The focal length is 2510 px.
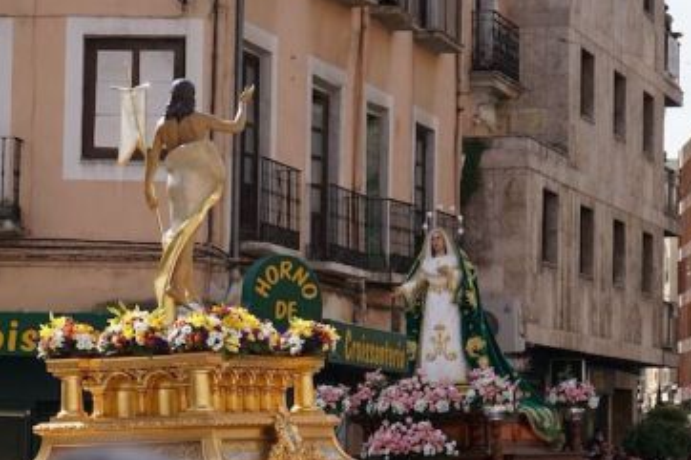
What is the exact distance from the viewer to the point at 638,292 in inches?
1773

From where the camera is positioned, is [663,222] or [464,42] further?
[663,222]

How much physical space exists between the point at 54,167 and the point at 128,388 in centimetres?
866

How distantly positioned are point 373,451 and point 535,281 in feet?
44.0

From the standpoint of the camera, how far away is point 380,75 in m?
32.1

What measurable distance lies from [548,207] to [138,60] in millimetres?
14041

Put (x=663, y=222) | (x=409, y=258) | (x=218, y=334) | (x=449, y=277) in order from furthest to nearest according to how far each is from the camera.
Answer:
(x=663, y=222) > (x=409, y=258) > (x=449, y=277) > (x=218, y=334)

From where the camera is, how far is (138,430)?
1777cm

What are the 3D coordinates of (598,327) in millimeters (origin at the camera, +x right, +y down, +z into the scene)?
(4251, 1637, 42168)

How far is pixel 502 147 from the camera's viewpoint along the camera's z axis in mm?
37412

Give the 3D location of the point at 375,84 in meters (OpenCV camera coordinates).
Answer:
(0.38, -1.84, 31.88)

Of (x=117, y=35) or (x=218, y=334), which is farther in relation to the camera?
(x=117, y=35)

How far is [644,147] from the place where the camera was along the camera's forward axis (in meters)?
45.5

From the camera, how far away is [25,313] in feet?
83.7

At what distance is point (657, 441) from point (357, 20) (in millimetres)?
12263

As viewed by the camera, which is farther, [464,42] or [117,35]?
[464,42]

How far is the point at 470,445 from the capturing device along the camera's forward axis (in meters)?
25.7

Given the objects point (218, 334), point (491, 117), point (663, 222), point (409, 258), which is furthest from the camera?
point (663, 222)

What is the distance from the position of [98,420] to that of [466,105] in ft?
66.1

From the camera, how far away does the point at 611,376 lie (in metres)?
46.0

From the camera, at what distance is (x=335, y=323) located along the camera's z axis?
28.4 metres

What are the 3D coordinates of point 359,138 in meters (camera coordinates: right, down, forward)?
(0.18, -1.14, 31.12)

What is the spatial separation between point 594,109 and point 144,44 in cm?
1639
